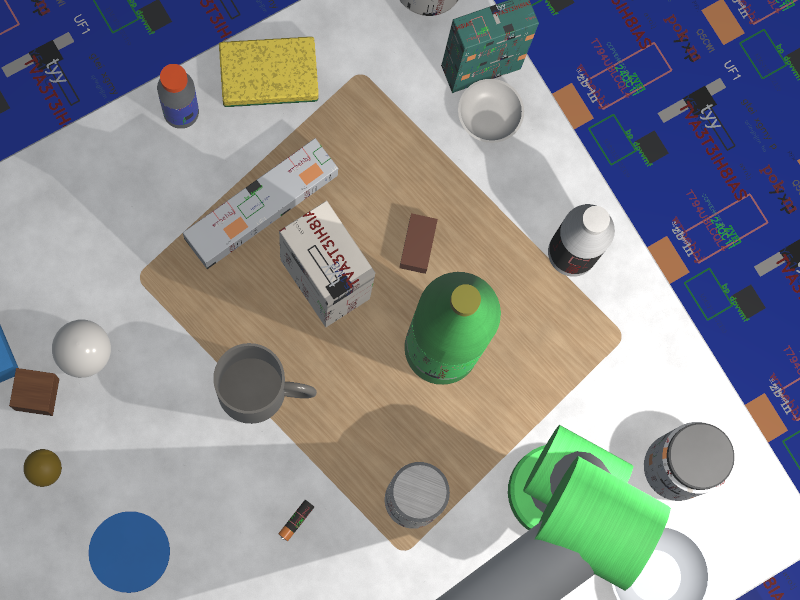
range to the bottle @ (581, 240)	2.01 metres
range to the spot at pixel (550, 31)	3.14 metres
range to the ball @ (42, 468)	2.03 metres
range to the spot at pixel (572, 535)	1.50 metres
